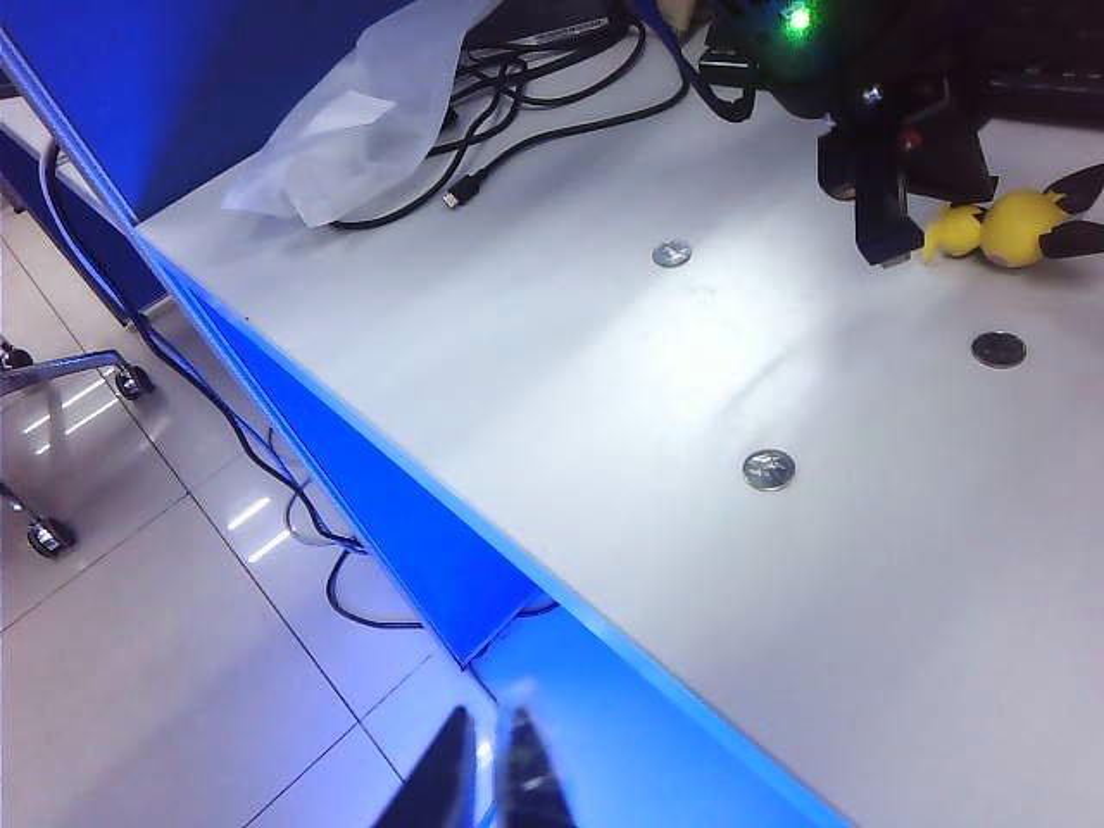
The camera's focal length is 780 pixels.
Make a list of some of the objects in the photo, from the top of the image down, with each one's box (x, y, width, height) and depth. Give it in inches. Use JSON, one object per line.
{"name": "white plastic bag", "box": [223, 0, 274, 226], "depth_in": 19.3}
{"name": "black keyboard", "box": [976, 0, 128, 126], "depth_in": 14.9}
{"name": "silver coin", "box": [652, 240, 40, 27], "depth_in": 15.3}
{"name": "silver coin", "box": [971, 331, 55, 38], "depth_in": 12.1}
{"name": "office chair", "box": [0, 336, 155, 223], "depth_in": 54.9}
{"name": "silver coin", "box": [743, 448, 52, 44], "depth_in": 11.5}

